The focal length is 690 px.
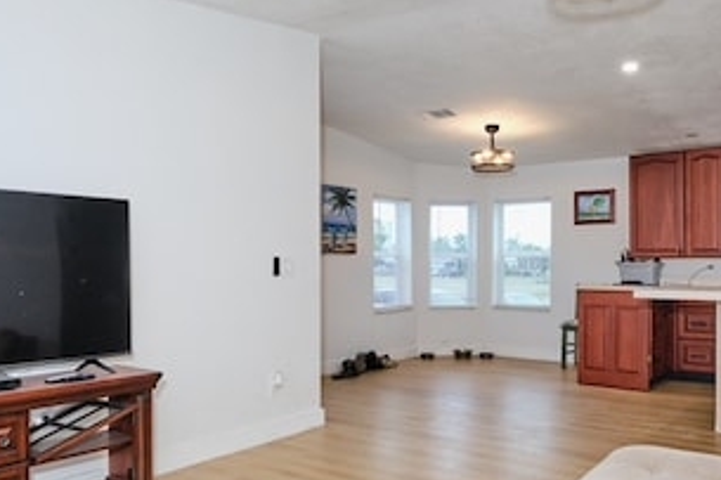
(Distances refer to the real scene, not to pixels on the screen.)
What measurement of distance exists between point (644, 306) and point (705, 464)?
438 centimetres

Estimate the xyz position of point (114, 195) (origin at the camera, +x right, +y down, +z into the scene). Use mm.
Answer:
(-1355, -251, 3861)

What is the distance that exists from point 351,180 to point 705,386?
4256 millimetres

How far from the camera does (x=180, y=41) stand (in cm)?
418

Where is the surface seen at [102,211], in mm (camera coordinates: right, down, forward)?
(-1327, -148, 3609)

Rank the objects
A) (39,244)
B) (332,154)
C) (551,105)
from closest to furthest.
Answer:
1. (39,244)
2. (551,105)
3. (332,154)

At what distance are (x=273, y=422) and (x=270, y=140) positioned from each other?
1907mm

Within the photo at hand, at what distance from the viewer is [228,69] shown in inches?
174

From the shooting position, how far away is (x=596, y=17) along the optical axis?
4.29m

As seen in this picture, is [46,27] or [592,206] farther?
[592,206]

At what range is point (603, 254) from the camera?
26.4 ft

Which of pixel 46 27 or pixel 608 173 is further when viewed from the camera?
pixel 608 173

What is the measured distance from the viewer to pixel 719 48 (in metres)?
4.61

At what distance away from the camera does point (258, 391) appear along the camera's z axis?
4618mm

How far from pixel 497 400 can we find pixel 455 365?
2059mm

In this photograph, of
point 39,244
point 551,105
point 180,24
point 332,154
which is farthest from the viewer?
point 332,154

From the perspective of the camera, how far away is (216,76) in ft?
14.3

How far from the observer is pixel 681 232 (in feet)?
24.2

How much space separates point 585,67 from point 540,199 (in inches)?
140

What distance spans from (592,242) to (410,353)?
2.60 meters

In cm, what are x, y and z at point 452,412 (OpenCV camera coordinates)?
(76, 140, 557)

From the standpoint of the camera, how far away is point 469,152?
8.04 m

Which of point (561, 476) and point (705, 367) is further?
point (705, 367)
